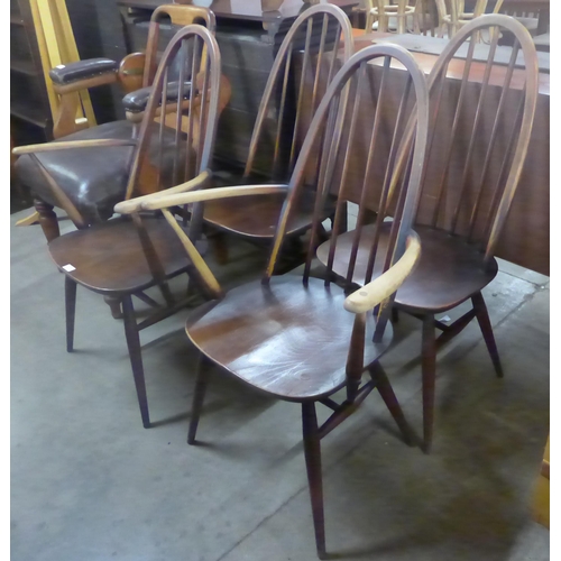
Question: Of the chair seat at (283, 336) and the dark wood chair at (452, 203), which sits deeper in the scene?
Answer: the dark wood chair

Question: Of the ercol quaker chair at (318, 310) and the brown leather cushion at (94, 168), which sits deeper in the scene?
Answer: the brown leather cushion

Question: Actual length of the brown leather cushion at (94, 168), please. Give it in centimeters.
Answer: 44.5 centimeters

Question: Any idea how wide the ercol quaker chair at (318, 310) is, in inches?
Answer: 23.6 inches

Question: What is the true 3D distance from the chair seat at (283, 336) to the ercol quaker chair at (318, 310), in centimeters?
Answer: 11.9 centimeters

